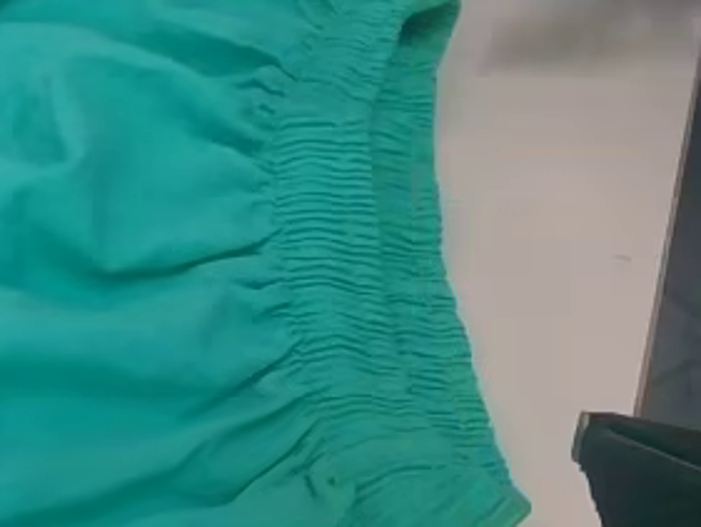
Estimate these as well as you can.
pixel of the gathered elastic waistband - <372, 231>
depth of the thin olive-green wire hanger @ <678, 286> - No thin olive-green wire hanger in view
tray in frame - No
